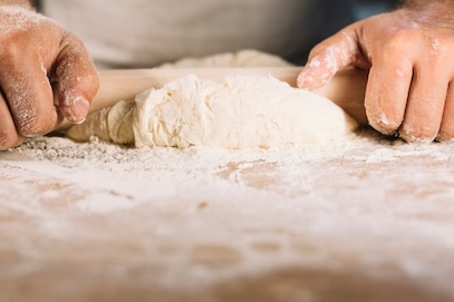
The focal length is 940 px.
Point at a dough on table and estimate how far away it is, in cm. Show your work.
Location: (221, 111)
Opposite edges: (67, 132), (341, 109)
Apparent size = sqrt((341 - 67)^2 + (132 - 109)^2) = 275 px
True size: about 15.2 cm
Depth = focal length * true size / apparent size = 940 * 15.2 / 275 = 52.0 cm
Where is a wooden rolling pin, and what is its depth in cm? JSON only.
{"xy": [155, 77], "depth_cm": 55.3}
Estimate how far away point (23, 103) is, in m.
0.476
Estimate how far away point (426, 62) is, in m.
0.501
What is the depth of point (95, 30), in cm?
73.7
